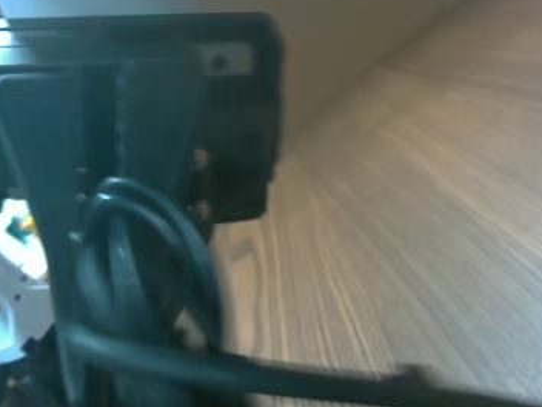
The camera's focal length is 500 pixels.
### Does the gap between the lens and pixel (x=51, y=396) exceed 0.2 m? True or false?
True

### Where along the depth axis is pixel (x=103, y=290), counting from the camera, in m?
0.107

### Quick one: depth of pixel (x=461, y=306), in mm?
367

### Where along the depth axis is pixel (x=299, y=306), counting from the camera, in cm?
51.1

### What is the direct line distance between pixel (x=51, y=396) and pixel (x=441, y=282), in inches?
13.3

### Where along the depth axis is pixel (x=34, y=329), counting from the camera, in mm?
428

